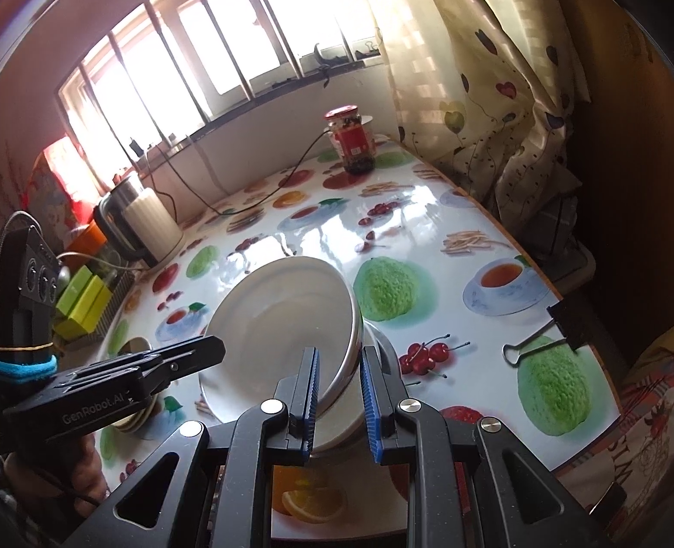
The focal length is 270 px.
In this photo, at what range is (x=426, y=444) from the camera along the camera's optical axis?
0.057 m

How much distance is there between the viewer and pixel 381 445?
0.213 feet

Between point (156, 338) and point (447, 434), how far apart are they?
458 millimetres

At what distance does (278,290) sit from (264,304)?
14mm

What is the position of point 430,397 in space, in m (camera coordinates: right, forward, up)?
(0.075, 0.186, -0.098)

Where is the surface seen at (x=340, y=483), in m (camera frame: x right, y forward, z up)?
(0.003, 0.158, -0.160)

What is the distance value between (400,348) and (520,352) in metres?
0.110

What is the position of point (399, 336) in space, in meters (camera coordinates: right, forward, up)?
(0.058, 0.236, -0.057)

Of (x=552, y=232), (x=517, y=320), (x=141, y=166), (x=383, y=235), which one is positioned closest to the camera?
(x=517, y=320)

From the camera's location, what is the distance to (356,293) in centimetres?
29.2

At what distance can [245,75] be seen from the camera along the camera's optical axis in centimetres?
51.8

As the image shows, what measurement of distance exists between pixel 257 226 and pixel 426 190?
0.315m

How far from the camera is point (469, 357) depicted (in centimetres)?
19.6

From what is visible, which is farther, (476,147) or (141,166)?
(141,166)

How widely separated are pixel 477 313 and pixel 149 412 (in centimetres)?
40.1

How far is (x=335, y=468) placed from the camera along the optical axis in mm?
168

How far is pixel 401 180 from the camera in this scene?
435 mm

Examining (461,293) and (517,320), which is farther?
(461,293)

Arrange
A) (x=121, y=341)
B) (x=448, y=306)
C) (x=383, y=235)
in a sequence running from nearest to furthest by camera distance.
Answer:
1. (x=448, y=306)
2. (x=383, y=235)
3. (x=121, y=341)

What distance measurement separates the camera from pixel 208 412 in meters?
0.239

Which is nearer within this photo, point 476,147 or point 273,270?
point 273,270

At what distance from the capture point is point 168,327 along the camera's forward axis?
1.219 feet

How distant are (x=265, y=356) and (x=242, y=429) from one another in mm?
104
